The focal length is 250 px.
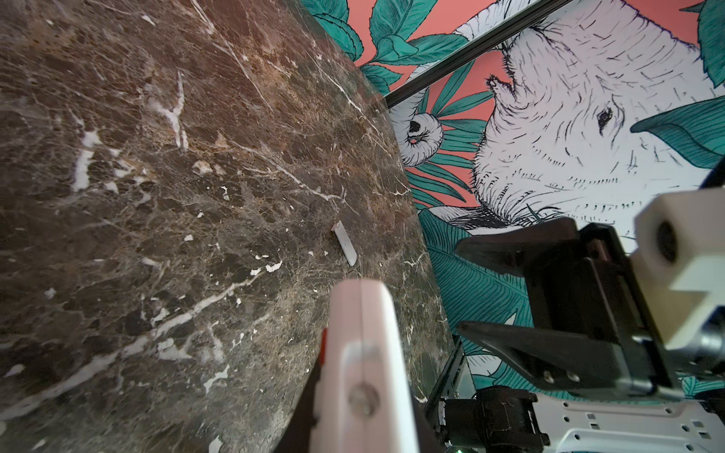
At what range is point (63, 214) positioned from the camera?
0.14m

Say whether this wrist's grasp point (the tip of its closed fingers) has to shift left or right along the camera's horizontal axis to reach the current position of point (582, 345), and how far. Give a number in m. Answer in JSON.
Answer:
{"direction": "right", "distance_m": 0.129}

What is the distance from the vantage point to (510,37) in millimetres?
708

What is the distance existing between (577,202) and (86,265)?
83.2 centimetres

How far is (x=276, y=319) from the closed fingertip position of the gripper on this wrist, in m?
0.16

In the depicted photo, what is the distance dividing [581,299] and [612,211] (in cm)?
60.2

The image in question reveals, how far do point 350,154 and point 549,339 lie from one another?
1.266ft

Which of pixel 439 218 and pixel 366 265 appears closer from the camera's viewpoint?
pixel 366 265

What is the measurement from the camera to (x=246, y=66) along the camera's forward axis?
0.30 m

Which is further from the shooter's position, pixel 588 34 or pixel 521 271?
pixel 588 34

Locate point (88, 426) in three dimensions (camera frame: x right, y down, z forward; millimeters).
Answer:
(-129, 95, 123)

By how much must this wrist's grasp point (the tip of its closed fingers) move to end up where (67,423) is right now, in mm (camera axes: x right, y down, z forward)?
(-133, 39, 24)

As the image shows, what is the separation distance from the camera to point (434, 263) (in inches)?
30.61

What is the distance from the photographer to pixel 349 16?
0.58 m

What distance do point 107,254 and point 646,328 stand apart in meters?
0.31

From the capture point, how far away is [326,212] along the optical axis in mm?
348

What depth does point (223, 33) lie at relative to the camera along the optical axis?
28.0 cm

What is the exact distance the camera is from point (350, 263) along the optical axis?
0.36 m

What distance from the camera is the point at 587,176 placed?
60.4 cm

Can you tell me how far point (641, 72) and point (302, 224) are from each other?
81.5 cm

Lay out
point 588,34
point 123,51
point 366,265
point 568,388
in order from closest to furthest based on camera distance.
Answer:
point 568,388 < point 123,51 < point 366,265 < point 588,34

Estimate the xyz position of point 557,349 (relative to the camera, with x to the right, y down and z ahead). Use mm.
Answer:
(116, 70, 146)

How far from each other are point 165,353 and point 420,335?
1.439ft

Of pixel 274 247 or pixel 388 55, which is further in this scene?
pixel 388 55

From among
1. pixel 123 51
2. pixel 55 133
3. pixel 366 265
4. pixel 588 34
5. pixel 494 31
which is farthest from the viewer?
pixel 494 31

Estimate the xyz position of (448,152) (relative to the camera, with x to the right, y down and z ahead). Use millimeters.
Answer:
(286, -190, 777)

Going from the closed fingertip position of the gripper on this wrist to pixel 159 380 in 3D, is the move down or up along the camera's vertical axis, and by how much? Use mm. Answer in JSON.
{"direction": "down", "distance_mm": 39}
